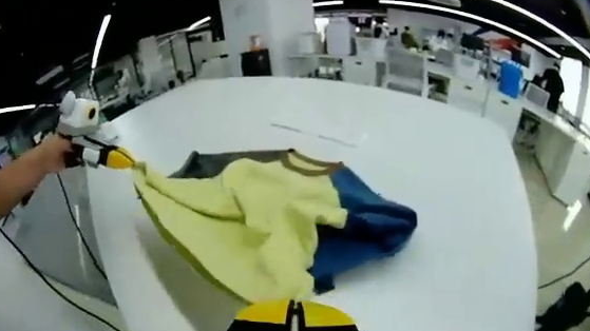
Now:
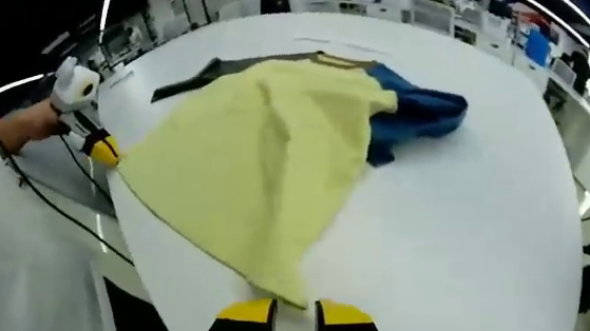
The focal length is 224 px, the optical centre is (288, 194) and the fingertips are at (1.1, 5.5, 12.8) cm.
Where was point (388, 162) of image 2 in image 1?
[328, 291]
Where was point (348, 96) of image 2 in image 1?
[307, 216]
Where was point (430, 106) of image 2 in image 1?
[378, 226]
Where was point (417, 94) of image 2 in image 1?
[369, 212]
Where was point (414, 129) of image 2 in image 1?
[360, 251]
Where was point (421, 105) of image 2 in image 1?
[369, 225]
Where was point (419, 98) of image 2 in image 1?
[369, 217]
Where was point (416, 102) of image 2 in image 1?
[365, 222]
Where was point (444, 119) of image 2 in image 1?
[391, 240]
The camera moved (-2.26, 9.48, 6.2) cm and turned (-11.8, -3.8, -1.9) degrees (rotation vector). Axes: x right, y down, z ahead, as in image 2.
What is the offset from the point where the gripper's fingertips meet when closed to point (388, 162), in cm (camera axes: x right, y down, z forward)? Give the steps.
Match in image 1: (328, 291)
Lens distortion: too large to triangulate
Depth by eye ~ 18.8 cm
Right of the camera ~ 9.1 cm
Down from the camera ~ -3.0 cm
Offset = (right, down, depth) - fingertips = (9.1, -3.0, 18.8) - (1.1, 5.5, 12.8) = (8.0, -8.5, 6.0) cm
Between the fingers? no
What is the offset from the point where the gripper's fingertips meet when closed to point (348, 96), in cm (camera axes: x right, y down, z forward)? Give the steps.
Match in image 1: (307, 216)
Lens distortion: too large to triangulate
Depth by eye ~ 23.1 cm
Right of the camera ~ 6.9 cm
Down from the camera ~ -11.2 cm
Offset = (right, down, depth) - fingertips = (6.9, -11.2, 23.1) - (1.1, 5.5, 12.8) = (5.8, -16.7, 10.3) cm
Between the fingers? no
